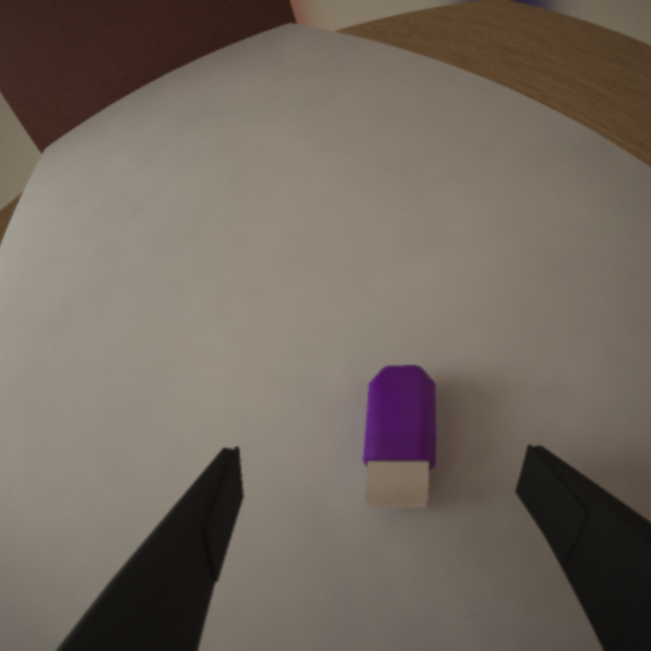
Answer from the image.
How far do the fingertips need to slide left or right to match up with the plug at (400, 437)? [cm]
Answer: 0.5 centimeters right
What would it take, sideways and vertically, for the arm to point at pixel (327, 72)? [cm]
Answer: 1.8 centimeters left, 23.9 centimeters up
how far should the hand go to the side and up or down to be in front of pixel (448, 214)
[cm]
Answer: 4.3 centimeters right, 7.7 centimeters up
In the wrist camera image, what side-to-side and up-down translation aligns the tool tip with pixel (179, 191)? [cm]
Answer: 12.6 centimeters left, 10.1 centimeters up
how far forward along the gripper's axis is the plug at (400, 437) relative to the finger tips
[cm]
Answer: Around 1.2 centimeters
